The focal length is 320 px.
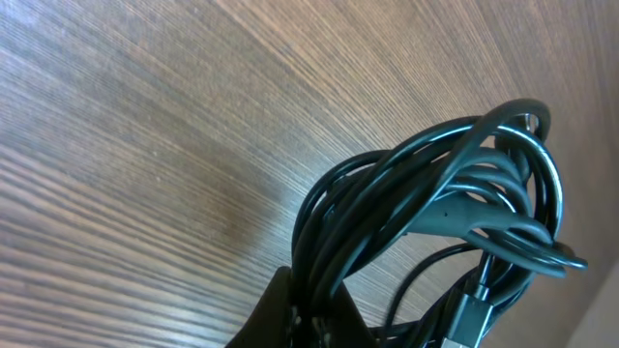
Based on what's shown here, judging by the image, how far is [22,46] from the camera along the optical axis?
0.459 feet

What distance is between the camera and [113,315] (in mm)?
191

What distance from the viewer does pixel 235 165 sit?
0.664 ft

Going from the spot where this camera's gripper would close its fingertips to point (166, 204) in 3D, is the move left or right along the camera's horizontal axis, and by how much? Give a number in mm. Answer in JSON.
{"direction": "left", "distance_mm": 85}

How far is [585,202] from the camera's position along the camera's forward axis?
495 millimetres

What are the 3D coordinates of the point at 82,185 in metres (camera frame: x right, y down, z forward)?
(-0.121, 0.005, 0.165)

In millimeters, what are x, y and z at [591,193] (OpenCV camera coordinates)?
(451, 30, 498)

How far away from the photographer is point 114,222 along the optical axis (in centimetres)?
17.7

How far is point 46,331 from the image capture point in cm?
17.5

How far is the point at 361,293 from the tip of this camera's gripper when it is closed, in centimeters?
22.0

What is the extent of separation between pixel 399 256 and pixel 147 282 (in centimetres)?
22.2

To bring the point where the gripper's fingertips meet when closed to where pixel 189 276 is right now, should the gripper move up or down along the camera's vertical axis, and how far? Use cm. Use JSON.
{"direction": "down", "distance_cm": 3.4}

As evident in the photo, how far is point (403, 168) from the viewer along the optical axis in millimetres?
83

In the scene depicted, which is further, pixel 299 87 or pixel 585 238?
pixel 585 238

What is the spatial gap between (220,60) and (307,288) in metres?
0.148

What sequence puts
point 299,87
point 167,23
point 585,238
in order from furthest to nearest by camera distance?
1. point 585,238
2. point 299,87
3. point 167,23

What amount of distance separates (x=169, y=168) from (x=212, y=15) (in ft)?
0.295

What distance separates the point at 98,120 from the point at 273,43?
0.107 metres

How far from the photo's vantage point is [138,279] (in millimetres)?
192

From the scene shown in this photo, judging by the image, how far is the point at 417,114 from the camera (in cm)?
26.7

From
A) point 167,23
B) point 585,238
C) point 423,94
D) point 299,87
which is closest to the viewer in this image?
point 167,23

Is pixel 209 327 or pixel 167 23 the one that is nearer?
pixel 167 23

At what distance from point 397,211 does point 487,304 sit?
0.229ft

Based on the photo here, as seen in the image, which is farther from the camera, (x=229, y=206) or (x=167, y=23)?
(x=229, y=206)

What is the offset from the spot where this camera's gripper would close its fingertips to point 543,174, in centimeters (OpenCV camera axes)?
(7.9, -3.4, 0.9)

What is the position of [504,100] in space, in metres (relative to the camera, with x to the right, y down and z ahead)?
(0.201, -0.078, 0.322)

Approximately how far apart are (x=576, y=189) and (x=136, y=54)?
23.04 inches
